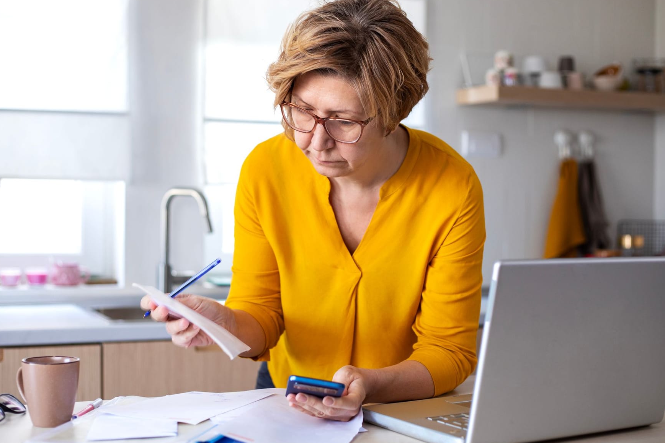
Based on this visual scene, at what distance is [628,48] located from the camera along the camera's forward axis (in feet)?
11.7

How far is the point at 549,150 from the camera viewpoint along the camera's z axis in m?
3.38

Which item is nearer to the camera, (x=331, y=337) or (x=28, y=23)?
(x=331, y=337)

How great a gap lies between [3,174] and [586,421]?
7.13 feet

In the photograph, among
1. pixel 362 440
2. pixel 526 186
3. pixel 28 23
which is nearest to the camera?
pixel 362 440

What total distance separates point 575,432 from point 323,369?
2.03 ft

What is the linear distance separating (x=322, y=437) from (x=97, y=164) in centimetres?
192

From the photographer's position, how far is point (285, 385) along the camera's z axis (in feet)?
5.20

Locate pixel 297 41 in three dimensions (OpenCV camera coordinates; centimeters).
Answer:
(-6, -32, 132)

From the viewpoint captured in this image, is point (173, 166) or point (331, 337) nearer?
point (331, 337)

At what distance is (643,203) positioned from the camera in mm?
3619

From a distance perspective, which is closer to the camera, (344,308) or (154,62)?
(344,308)

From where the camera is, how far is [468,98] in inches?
124

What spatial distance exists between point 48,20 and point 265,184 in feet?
5.00

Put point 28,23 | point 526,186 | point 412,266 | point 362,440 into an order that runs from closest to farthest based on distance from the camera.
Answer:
1. point 362,440
2. point 412,266
3. point 28,23
4. point 526,186

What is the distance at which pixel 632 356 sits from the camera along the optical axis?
3.41 feet

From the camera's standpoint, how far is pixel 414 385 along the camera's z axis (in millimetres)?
1281

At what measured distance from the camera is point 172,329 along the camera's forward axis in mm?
1179

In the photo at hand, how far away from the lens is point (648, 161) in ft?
11.9

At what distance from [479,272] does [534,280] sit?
56 cm

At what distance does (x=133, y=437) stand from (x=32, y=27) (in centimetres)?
205

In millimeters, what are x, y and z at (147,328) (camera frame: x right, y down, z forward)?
(-527, 306, 2156)

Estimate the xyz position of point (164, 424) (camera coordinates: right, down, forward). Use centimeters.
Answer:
(-23, 28, 104)
